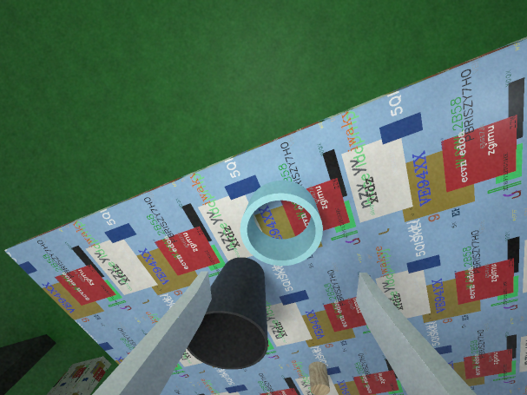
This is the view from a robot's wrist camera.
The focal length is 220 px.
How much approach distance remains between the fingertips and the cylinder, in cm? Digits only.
15.8
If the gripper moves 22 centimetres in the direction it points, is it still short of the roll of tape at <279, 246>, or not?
No.
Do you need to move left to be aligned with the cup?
Yes.
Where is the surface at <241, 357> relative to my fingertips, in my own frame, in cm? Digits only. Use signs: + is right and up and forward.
[-4.6, -16.3, 8.0]
